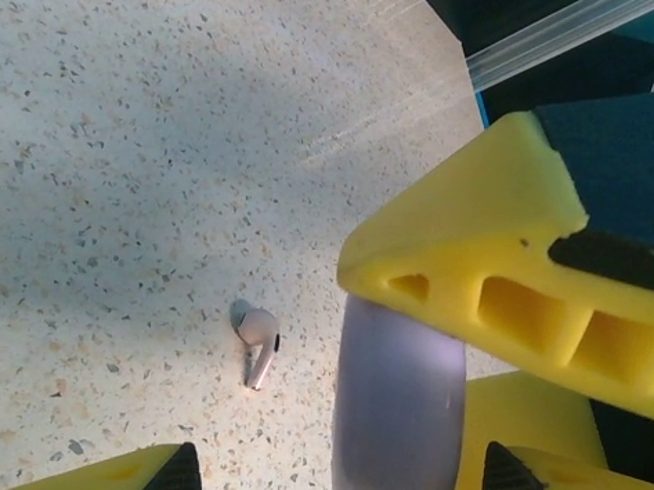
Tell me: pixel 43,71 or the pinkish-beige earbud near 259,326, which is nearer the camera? Pixel 43,71, it seems.
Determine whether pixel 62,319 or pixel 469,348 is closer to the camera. Pixel 62,319 is nearer.
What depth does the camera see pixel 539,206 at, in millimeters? Estimated at 65 millimeters.
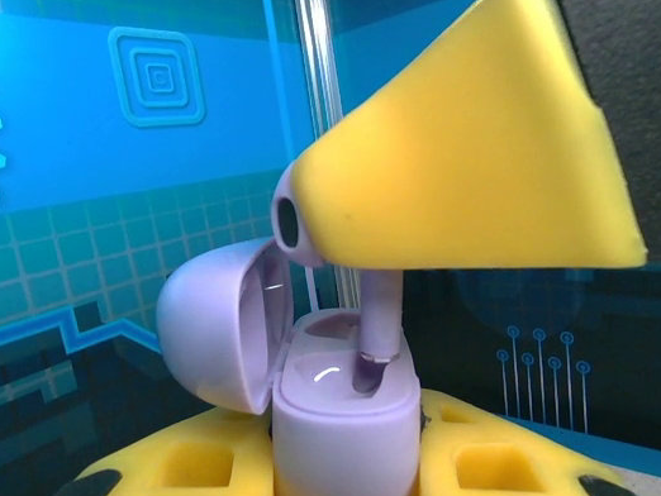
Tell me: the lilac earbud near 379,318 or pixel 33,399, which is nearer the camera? The lilac earbud near 379,318, it seems.
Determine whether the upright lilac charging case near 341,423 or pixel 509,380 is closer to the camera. The upright lilac charging case near 341,423 is nearer.
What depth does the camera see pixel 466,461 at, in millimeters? Estimated at 65 millimeters.
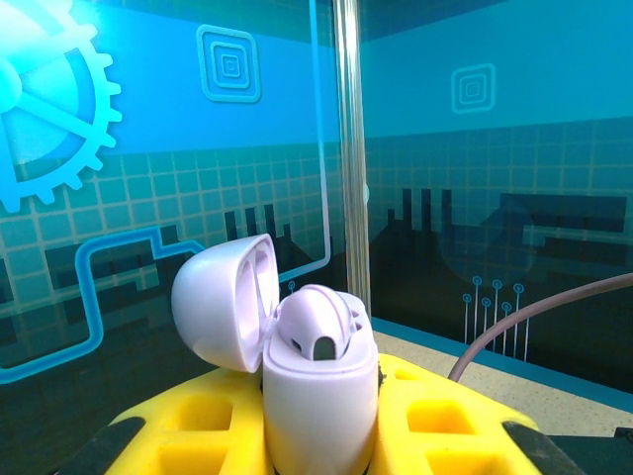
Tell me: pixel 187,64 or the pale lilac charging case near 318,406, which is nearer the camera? The pale lilac charging case near 318,406, it seems.
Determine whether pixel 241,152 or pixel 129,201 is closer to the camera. Pixel 129,201 is nearer.
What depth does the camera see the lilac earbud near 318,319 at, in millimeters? Estimated at 64 millimeters.
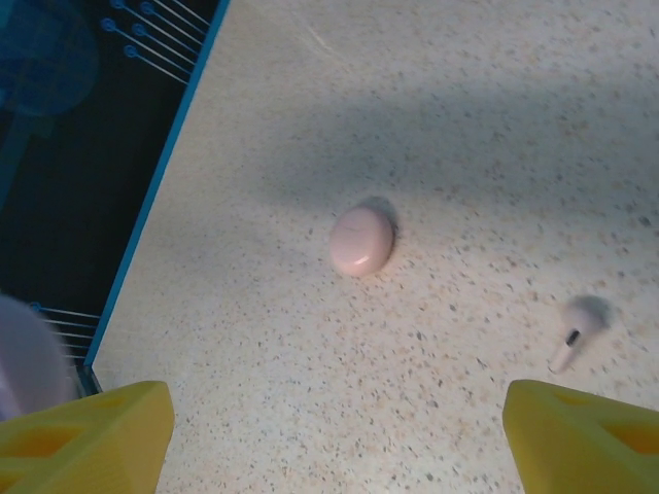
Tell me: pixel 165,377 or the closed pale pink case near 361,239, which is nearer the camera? The closed pale pink case near 361,239, it seems.
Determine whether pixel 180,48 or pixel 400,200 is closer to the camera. Pixel 400,200 is nearer.
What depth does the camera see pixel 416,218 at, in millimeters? Estimated at 264 millimeters.
